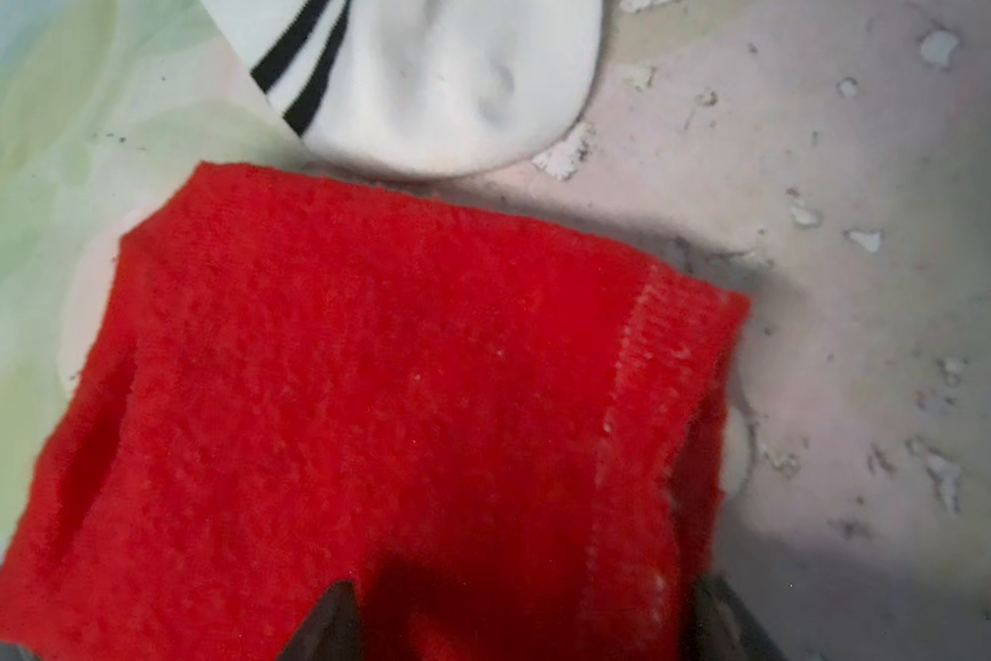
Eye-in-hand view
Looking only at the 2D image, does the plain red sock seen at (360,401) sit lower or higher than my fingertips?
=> In the 2D image, the plain red sock seen at (360,401) appears higher than the fingertips.
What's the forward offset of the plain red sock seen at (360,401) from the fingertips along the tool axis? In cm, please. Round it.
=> Something like 2 centimetres.
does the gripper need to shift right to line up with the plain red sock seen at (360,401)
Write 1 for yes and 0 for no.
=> 0
